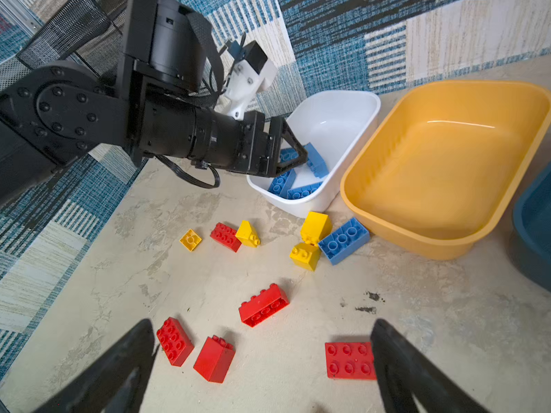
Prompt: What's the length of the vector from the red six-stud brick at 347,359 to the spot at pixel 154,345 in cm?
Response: 23.0 centimeters.

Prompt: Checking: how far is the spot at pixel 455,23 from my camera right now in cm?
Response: 41.1 centimeters.

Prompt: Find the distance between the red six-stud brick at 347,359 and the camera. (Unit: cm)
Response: 25.6 centimeters.

